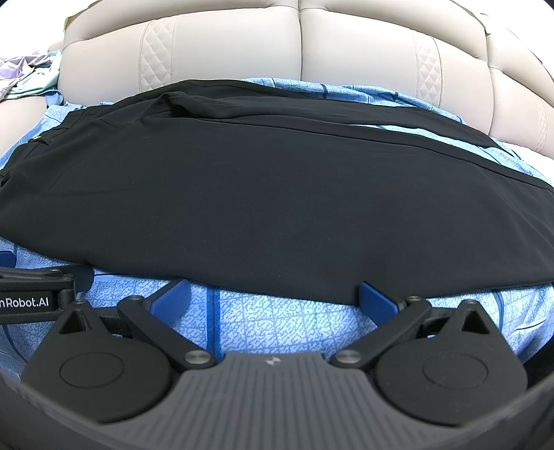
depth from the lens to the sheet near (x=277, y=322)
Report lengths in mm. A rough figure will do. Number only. 128
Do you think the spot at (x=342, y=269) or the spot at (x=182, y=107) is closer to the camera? spot at (x=342, y=269)
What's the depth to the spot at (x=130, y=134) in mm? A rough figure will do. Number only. 239
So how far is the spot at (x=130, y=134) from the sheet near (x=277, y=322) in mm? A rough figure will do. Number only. 244
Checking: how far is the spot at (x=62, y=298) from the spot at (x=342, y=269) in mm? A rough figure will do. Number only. 160
